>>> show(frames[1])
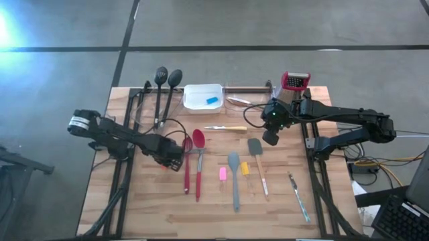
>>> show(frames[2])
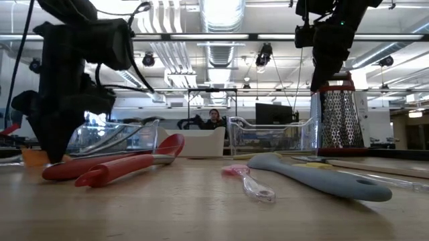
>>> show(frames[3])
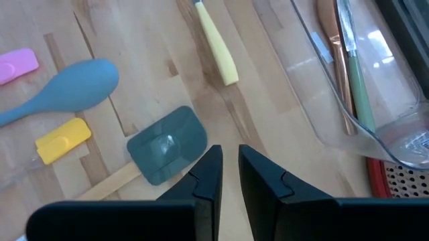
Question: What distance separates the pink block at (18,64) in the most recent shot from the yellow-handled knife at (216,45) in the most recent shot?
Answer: 232 mm.

